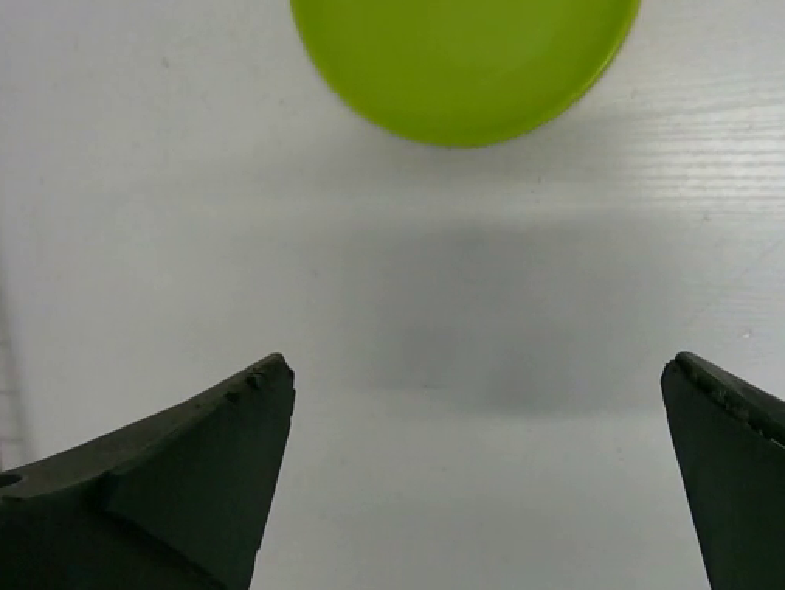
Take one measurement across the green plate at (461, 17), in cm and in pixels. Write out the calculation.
Real size ≈ 14.4 cm
Edges: (295, 20), (632, 20)
Size in the image = 632 - 295 = 337 px
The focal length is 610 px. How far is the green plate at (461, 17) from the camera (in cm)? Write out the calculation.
Distance from the camera = focal length × real size / size in the image = 610 × 14.4 / 337 = 26.1 cm
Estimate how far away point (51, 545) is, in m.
0.065
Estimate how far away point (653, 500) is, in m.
0.291
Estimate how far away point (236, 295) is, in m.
0.313
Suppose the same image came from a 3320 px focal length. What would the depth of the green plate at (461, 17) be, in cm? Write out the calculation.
Distance from the camera = focal length × real size / size in the image = 3320 × 14.4 / 337 = 141.9 cm
